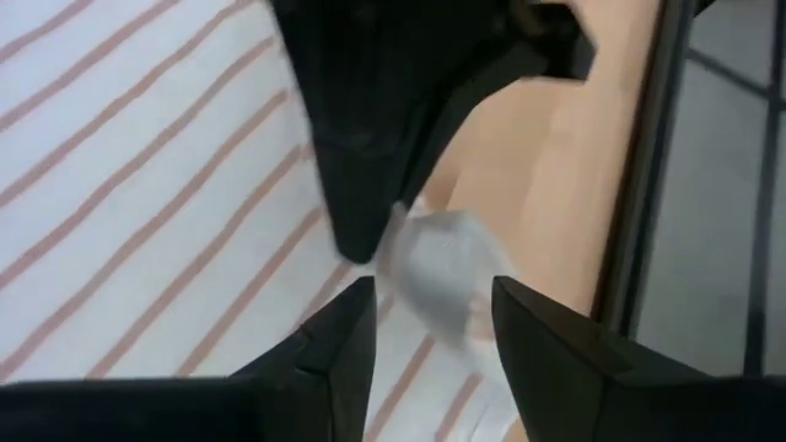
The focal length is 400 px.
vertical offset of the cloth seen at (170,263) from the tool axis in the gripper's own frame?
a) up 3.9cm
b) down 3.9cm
b
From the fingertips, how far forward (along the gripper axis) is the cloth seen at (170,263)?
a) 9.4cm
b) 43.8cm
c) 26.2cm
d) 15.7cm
a
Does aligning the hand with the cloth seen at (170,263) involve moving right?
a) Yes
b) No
b
